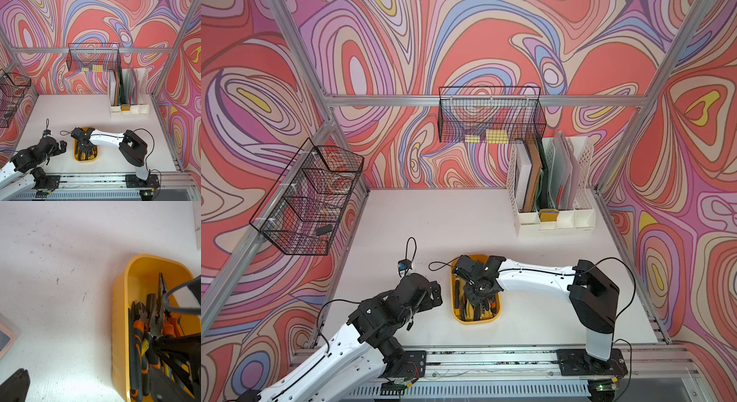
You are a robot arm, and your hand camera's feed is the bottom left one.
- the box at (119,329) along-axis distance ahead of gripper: 10.3 cm
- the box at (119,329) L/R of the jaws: Right
